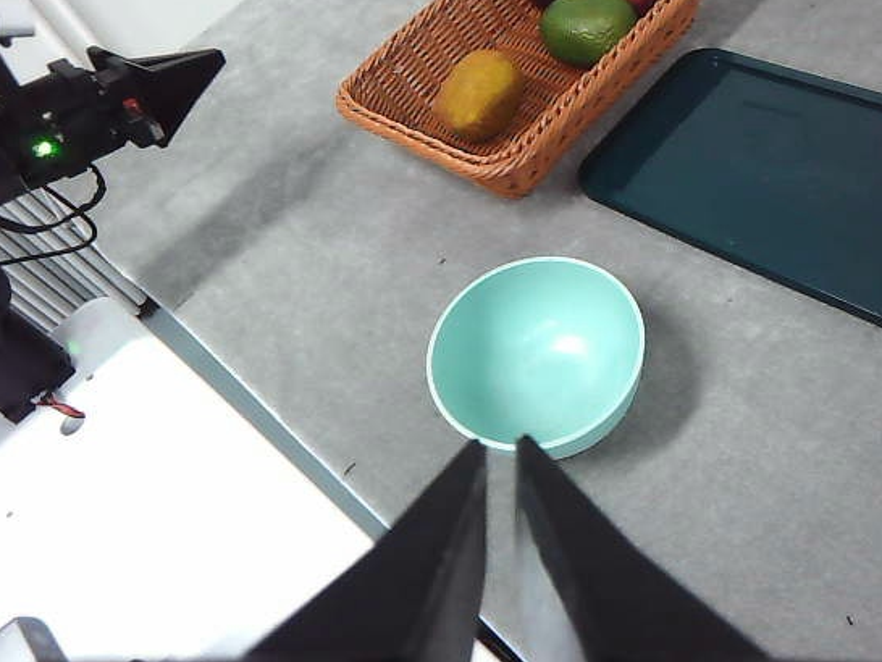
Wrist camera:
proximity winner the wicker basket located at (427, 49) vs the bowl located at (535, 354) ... bowl
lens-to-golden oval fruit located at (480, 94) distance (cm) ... 52.3
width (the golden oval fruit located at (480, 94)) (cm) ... 5.7
